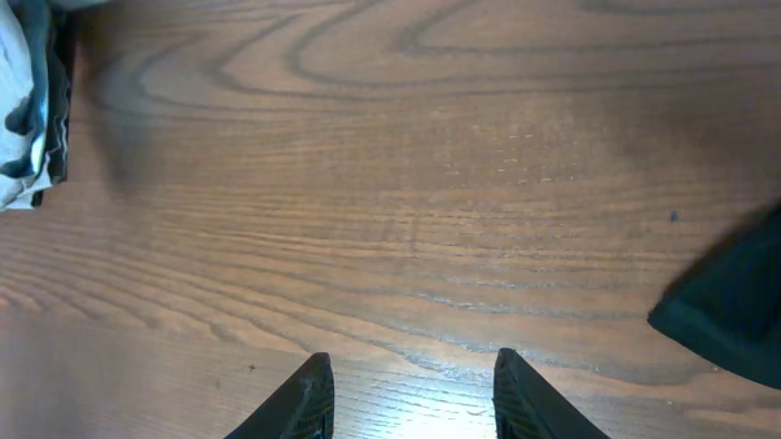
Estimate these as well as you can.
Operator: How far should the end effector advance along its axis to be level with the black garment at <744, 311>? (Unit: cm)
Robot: It's 10.6 cm.
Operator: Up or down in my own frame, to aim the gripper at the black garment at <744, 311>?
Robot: Go down.
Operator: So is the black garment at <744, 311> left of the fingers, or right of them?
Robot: Right, no doubt.
